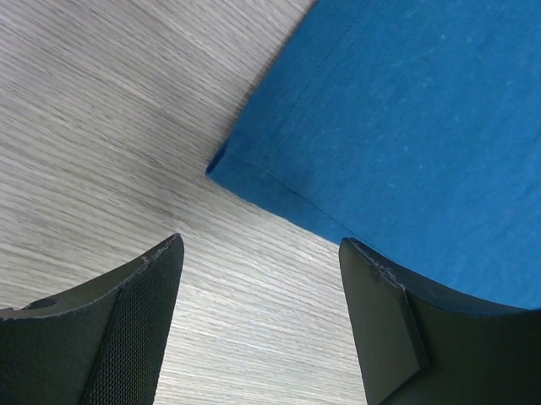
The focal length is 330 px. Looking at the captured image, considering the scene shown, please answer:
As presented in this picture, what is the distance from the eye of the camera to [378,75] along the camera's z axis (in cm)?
16.3

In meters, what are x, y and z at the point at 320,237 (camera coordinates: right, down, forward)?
(0.028, 0.019, 0.189)

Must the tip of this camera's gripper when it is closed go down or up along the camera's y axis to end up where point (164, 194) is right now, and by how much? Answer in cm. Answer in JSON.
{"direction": "up", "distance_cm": 2.3}

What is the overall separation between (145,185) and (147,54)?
5.4 centimetres

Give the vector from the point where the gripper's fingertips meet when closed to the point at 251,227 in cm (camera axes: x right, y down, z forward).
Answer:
(-0.7, -0.6, 2.2)

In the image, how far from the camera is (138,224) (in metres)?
0.151

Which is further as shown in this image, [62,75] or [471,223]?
[471,223]

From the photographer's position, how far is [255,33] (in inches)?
5.44

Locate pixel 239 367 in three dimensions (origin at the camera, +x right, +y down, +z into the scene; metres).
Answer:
(-0.020, 0.101, 0.204)

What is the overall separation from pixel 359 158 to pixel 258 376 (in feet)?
0.496

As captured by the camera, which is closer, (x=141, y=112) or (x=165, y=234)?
(x=141, y=112)

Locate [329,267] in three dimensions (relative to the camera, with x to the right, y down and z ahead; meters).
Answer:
(0.035, 0.038, 0.199)

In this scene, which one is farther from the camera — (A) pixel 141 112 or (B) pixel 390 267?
(A) pixel 141 112

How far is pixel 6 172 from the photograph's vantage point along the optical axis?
5.00 inches

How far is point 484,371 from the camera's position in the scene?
57 millimetres

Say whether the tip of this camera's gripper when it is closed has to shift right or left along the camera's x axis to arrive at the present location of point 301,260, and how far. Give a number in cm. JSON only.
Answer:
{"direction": "right", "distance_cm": 2.0}

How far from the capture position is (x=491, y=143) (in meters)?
0.205

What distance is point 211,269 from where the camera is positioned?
0.567ft

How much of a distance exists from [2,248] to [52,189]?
3.3 cm

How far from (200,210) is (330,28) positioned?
103 millimetres

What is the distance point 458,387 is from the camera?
0.065m

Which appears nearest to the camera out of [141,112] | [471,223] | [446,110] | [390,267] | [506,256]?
[390,267]

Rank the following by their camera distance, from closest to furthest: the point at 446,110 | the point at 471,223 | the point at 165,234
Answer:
the point at 165,234 < the point at 446,110 < the point at 471,223

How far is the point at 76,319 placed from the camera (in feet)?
0.213

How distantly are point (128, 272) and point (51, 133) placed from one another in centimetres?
6.9

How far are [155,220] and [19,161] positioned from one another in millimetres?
57

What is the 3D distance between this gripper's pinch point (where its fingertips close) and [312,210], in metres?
0.042
